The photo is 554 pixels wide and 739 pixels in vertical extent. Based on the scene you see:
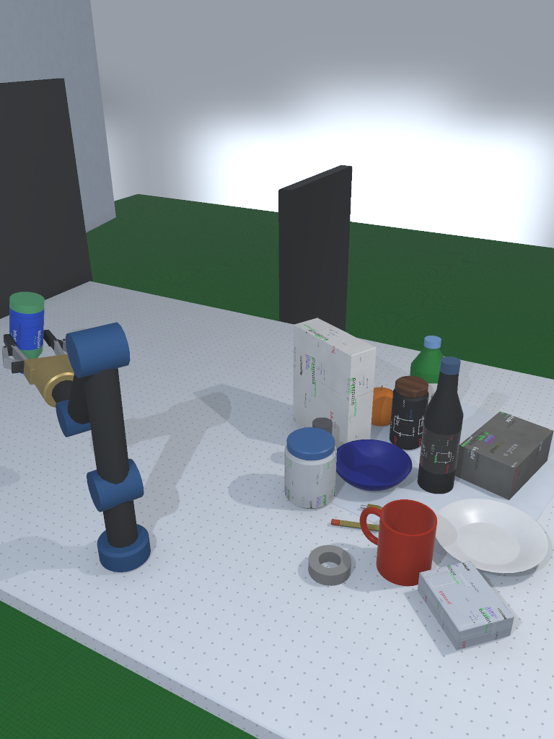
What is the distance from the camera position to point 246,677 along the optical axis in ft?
2.591

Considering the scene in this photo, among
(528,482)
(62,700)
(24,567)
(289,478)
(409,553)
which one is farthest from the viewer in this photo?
(62,700)

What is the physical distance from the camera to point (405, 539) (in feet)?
2.887

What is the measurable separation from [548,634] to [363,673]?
9.72 inches

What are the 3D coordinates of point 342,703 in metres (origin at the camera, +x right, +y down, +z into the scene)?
(0.075, 0.381, 0.758)

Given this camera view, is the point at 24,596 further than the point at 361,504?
No

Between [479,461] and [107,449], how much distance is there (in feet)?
1.975

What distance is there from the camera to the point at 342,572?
91.4cm

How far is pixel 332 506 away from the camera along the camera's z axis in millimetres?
1070

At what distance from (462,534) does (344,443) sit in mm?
266

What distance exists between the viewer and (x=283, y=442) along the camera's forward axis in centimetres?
123.9

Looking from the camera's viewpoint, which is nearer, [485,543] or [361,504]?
[485,543]

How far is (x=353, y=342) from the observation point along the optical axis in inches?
44.84

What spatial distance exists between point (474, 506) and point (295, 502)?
0.281m

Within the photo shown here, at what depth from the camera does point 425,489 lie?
43.37 inches

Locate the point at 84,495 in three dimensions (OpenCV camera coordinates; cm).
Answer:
(-31.9, 20.9, 110.1)

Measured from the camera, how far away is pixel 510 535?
3.281 feet

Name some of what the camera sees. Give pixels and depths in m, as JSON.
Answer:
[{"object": "jar", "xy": [408, 412], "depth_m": 1.169}, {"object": "box", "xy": [333, 379], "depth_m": 1.153}]
